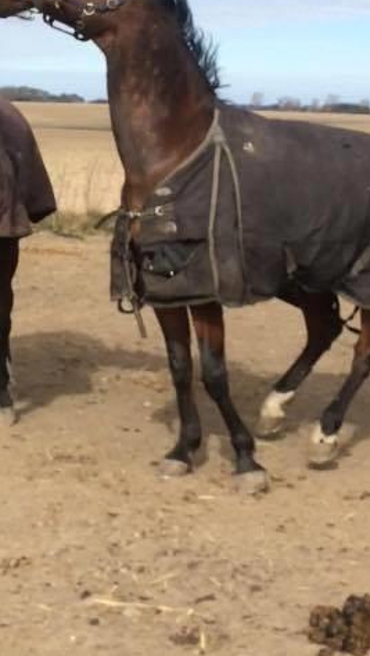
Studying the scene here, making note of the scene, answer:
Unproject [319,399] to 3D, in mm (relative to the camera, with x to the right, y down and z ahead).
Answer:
(905, 474, 8903)

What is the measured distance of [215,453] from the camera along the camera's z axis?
24.2 feet

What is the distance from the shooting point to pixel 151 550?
5.86m

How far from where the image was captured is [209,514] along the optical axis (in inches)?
252

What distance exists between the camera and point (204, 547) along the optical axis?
5.99m

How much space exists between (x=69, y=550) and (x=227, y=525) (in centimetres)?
90

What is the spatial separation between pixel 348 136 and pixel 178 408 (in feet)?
8.79

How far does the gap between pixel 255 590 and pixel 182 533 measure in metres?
0.58

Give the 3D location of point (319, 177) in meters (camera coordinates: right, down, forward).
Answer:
(0.54, -0.60, 5.18)

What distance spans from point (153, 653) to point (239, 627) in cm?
47

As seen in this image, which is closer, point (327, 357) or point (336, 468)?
point (336, 468)

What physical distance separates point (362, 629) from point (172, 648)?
2.62ft

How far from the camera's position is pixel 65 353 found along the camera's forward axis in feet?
30.0

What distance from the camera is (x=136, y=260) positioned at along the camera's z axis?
16.2 ft

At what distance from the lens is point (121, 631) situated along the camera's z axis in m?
5.07

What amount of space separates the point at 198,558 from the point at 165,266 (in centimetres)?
168

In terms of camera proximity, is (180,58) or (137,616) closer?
(180,58)

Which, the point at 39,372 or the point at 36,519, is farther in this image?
the point at 39,372

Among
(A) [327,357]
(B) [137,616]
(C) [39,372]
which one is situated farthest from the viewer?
(A) [327,357]

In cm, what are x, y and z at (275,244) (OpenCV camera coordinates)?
(35, -33, 507)

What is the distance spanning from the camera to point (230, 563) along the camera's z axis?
585 centimetres

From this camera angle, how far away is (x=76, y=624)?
5.07 metres

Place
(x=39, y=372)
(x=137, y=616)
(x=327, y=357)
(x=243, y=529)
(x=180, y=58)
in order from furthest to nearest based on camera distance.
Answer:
(x=327, y=357)
(x=39, y=372)
(x=243, y=529)
(x=137, y=616)
(x=180, y=58)
